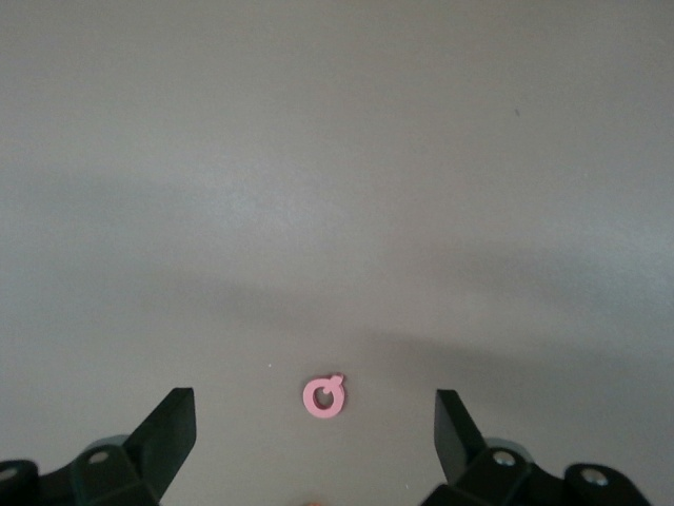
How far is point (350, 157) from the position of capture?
1.057ft

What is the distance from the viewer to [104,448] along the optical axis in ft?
0.350

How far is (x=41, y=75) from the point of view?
36.2 centimetres

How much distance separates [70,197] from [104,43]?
138 millimetres

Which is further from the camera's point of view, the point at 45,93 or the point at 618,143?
the point at 45,93

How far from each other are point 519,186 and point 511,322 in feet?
0.336

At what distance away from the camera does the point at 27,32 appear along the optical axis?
36.2 centimetres

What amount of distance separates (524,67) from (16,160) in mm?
442

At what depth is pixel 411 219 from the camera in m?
0.317

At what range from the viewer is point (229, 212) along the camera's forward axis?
34.0 centimetres

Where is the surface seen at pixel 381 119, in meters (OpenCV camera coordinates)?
(0.032, -0.107, 0.317)

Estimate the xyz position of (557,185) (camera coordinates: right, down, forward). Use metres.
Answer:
(0.160, -0.053, 0.299)

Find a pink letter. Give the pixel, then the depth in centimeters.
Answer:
(323, 396), 33.4 centimeters

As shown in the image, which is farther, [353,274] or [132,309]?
[132,309]

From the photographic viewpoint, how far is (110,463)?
101 mm

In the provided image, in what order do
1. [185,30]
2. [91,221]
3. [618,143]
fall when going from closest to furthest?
[618,143]
[185,30]
[91,221]

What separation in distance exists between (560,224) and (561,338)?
86 mm

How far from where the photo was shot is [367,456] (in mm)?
331
